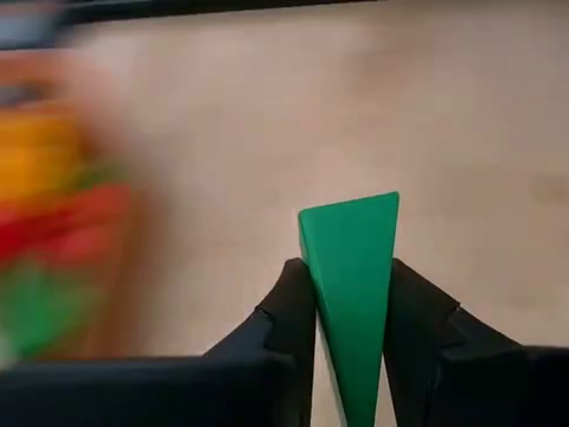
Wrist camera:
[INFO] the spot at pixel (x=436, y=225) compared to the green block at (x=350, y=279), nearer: green block at (x=350, y=279)
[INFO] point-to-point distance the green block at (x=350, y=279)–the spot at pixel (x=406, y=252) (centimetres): 19.4
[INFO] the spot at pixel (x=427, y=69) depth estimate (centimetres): 33.1
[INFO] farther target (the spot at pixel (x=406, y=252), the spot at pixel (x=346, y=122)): spot at pixel (x=346, y=122)
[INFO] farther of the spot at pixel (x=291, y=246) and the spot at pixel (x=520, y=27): spot at pixel (x=520, y=27)
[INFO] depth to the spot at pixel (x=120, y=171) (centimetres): 33.2
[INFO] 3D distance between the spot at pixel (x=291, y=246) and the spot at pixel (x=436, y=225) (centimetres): 10.6
